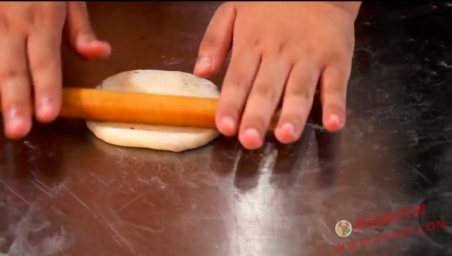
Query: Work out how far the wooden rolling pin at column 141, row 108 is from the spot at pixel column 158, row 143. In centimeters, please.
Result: They're about 3 centimeters apart.
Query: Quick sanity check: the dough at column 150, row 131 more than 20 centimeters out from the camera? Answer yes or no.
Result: Yes.
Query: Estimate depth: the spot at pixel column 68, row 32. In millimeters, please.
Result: Somewhere near 577 millimeters.
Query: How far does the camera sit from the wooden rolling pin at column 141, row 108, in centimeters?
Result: 53 centimeters.
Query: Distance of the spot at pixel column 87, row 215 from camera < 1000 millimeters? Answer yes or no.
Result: Yes.
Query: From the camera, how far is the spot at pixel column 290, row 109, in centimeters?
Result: Depth: 52 centimeters.
